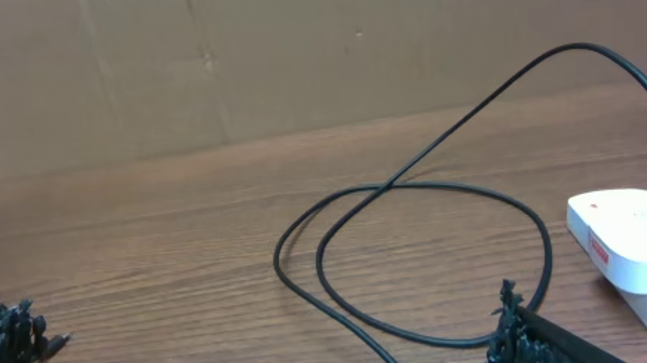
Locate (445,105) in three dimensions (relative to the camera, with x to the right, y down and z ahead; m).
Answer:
(0.150, -0.095, 0.620)

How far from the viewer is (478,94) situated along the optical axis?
61.2cm

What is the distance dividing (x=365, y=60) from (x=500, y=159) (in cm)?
20.1

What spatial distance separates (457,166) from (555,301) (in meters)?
0.188

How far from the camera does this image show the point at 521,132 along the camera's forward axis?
1.750 ft

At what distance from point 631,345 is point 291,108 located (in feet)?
1.419

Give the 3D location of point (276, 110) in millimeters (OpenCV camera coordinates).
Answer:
(-62, -94, 625)

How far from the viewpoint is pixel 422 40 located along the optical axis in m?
0.582

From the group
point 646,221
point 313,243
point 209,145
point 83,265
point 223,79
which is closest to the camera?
point 646,221

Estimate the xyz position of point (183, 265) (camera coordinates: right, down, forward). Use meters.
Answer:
(-0.127, 0.076, 0.427)

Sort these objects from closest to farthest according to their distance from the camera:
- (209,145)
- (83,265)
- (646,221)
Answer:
(646,221) < (83,265) < (209,145)

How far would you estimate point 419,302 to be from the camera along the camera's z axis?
13.69 inches

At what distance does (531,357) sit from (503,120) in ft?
1.668

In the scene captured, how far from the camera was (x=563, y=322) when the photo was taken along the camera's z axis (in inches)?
12.47

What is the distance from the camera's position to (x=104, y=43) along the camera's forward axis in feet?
1.916

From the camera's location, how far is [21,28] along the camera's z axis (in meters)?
0.574

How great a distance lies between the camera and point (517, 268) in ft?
1.187

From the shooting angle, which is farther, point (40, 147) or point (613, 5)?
point (40, 147)

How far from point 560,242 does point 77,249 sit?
0.439m

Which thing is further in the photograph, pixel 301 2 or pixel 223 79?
pixel 223 79

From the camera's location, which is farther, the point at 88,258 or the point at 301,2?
the point at 301,2

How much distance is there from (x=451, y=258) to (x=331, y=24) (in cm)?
32.4

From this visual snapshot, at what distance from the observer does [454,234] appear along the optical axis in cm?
40.5
